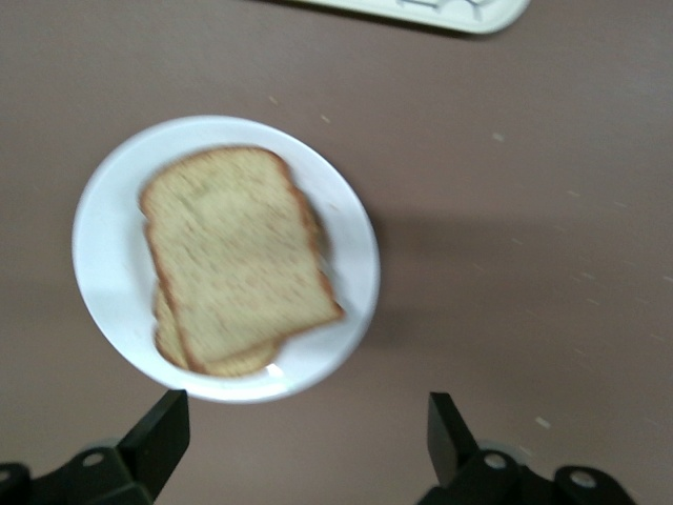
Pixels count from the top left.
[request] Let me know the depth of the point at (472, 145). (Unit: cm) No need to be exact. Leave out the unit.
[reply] 31
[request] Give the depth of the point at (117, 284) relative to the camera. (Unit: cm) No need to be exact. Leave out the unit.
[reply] 31
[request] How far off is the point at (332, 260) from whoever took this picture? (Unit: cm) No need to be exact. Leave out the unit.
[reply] 31
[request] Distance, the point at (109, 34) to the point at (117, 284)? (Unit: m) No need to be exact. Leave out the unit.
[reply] 0.18
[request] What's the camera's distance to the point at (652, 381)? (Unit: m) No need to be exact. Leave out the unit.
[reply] 0.38
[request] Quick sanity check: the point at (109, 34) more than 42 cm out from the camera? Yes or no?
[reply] no
